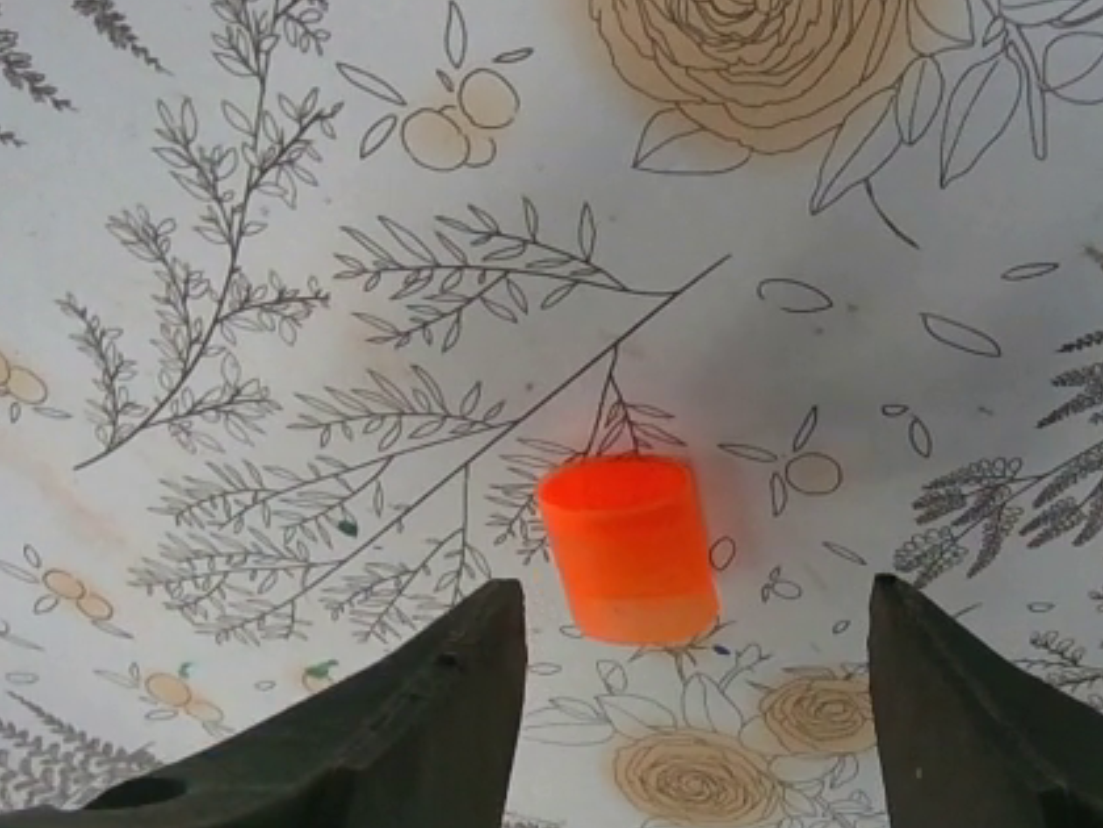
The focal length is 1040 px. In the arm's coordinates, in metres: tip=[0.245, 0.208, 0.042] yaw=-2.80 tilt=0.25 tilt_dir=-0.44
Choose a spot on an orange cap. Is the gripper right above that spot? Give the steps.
Orange cap: at (621, 516)
Where the gripper would land: (732, 473)
Offset right in the picture ≈ -0.016 m
Offset up in the picture ≈ 0.000 m
Picture right, in the arm's axes = (cos(yaw), sin(yaw)) = (cos(-2.80), sin(-2.80)) = (-0.942, -0.335)
Picture up, in the arm's axes = (-sin(yaw), cos(yaw)) = (0.335, -0.942)
Move = offset right × picture right + offset up × picture up = -0.016 × (-0.942, -0.335) + 0.000 × (0.335, -0.942) = (0.015, 0.005) m
New position = tip + move = (0.245, 0.208) + (0.015, 0.005) = (0.260, 0.213) m
Length of the move = √(0.015² + 0.005²) = 0.016 m
Lined up (within 0.02 m)? 0.016 < 0.02, so yes
